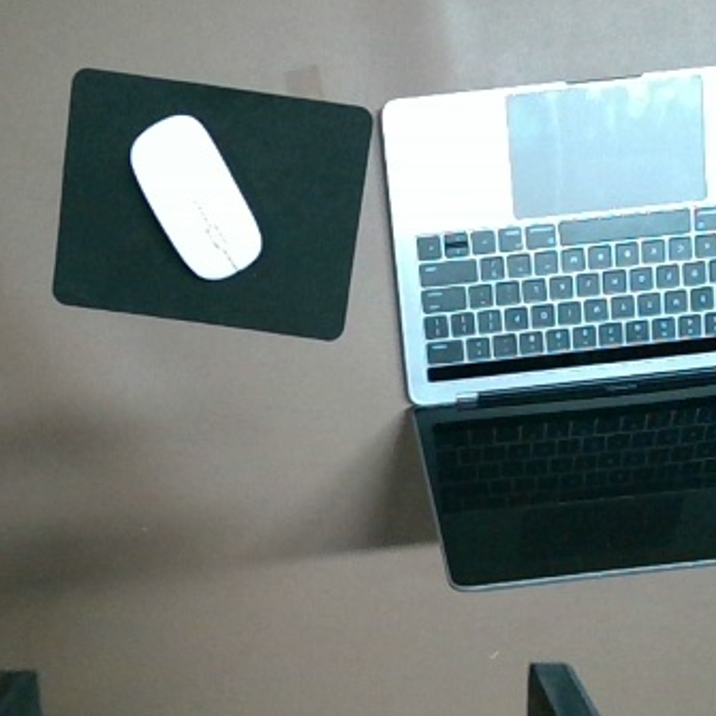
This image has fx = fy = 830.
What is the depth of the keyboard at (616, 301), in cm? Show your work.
Physical size ≈ 10.2 cm
Edge pixels: (608, 217), (623, 359)
Size in pixels = √((623 − 608)² + (359 − 217)²) = 143 px
Depth = focal length × physical size ÷ size in pixels = 830 × 10.2 ÷ 143 = 59.2 cm
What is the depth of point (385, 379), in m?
0.599
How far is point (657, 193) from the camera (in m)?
0.572
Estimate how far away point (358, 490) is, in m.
0.612
